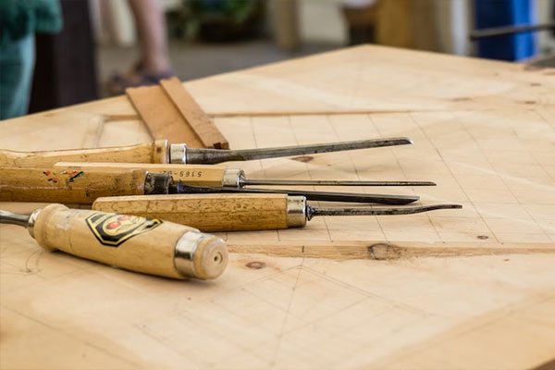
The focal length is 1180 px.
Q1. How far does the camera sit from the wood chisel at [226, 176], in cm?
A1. 72.5 centimetres

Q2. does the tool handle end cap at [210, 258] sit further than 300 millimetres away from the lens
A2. yes

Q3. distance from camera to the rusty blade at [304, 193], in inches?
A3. 28.2 inches

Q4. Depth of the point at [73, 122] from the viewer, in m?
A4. 0.928 metres

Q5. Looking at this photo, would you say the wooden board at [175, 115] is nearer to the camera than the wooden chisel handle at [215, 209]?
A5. no

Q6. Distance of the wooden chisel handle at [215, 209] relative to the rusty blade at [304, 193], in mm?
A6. 65 millimetres

